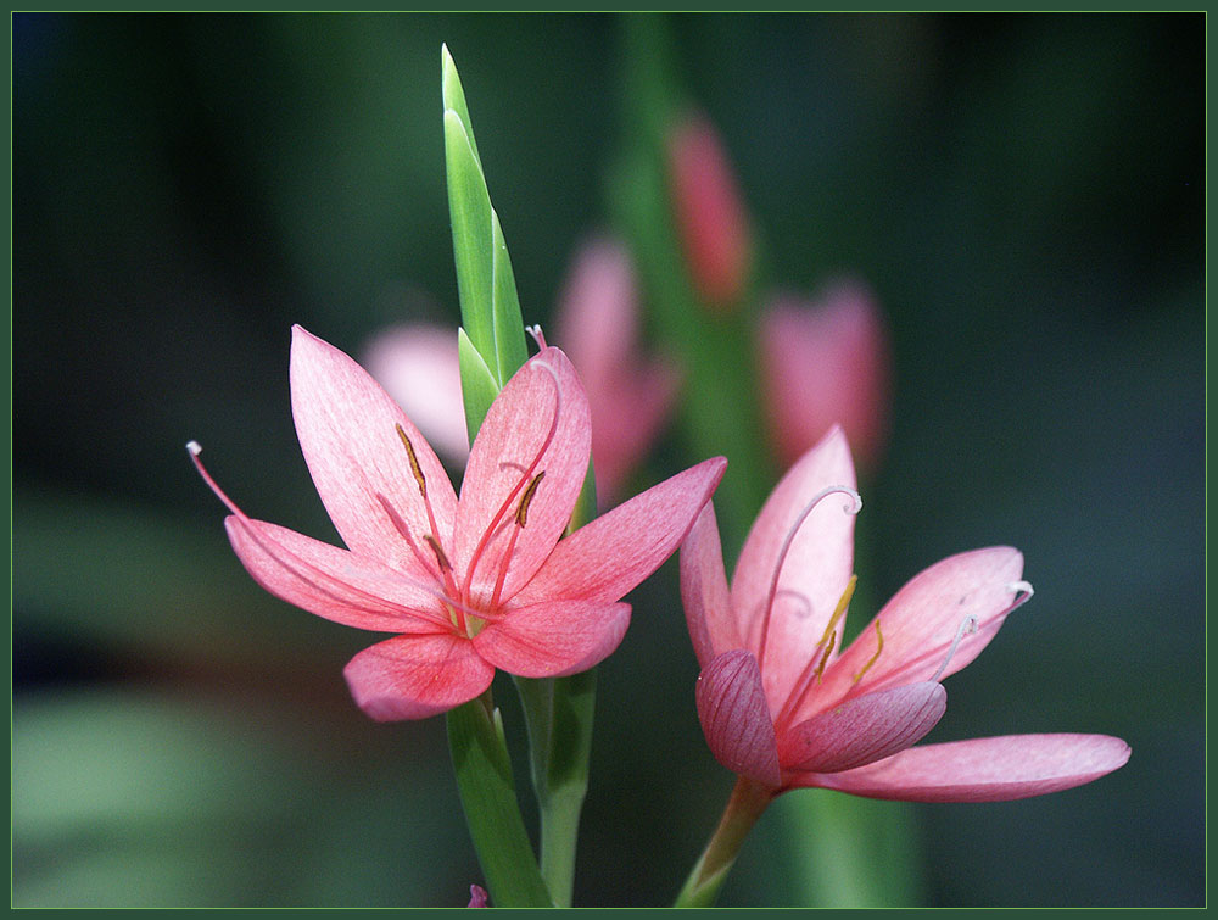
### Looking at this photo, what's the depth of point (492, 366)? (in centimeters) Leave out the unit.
15.9

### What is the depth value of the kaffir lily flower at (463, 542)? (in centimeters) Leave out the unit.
16.8

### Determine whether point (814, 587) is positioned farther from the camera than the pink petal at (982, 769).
Yep.

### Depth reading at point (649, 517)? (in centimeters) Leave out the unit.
15.4

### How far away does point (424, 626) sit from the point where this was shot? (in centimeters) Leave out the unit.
16.1

